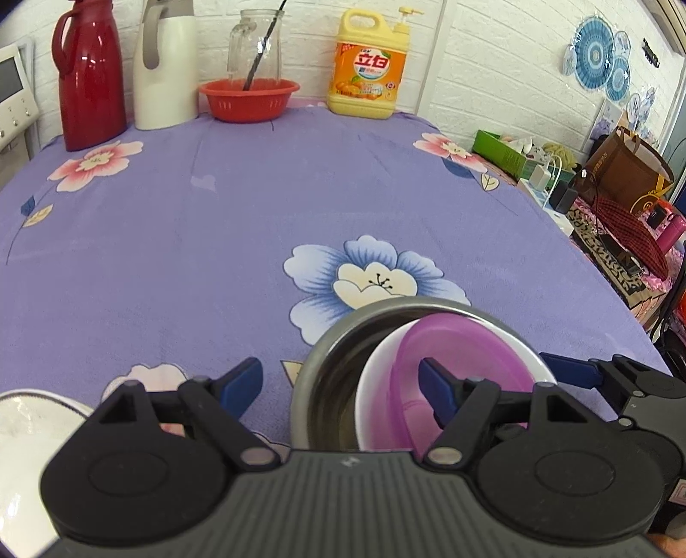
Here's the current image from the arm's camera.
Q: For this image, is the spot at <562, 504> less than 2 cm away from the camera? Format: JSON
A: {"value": false}
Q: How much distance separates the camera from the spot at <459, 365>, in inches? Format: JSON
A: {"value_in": 6.2}
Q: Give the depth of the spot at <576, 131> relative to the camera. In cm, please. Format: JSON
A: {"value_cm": 91.2}
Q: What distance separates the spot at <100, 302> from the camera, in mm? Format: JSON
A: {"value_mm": 178}
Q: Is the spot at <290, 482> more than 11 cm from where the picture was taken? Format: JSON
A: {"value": false}
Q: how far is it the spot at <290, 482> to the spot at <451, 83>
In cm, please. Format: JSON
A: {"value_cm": 89.0}
